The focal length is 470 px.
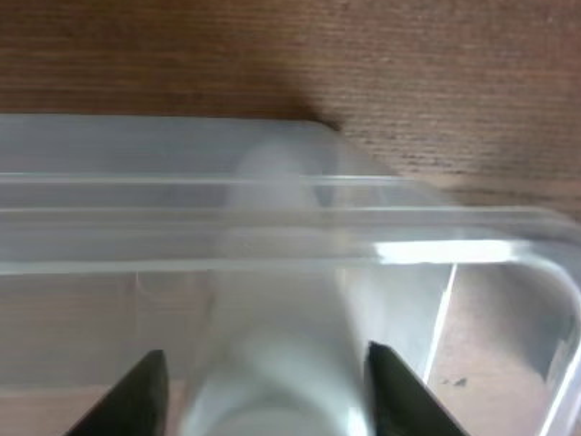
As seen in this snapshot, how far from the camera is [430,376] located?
8.86 inches

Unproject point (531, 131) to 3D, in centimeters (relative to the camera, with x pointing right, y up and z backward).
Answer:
(8.8, 3.2, -17.9)

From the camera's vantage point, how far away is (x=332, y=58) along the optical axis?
150 mm

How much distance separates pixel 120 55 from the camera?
0.135 meters

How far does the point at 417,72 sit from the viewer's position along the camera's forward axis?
0.522 feet

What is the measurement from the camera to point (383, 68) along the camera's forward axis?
15.5 cm

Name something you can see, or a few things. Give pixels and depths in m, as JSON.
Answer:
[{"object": "small white bottle", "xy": [275, 370], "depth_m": 0.076}]

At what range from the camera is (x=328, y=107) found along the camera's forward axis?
0.157 meters

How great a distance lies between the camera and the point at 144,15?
132mm

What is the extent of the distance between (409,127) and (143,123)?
0.091 meters

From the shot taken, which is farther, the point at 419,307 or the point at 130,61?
the point at 419,307

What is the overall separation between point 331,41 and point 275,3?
0.070 feet

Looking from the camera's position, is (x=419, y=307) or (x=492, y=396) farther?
(x=492, y=396)

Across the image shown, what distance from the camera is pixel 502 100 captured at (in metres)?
0.171

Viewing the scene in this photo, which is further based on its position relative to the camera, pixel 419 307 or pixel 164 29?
pixel 419 307

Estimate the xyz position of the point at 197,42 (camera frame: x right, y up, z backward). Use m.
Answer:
(-0.028, 0.053, -0.138)

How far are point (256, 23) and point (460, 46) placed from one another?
2.73 inches

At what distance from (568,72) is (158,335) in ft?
0.591
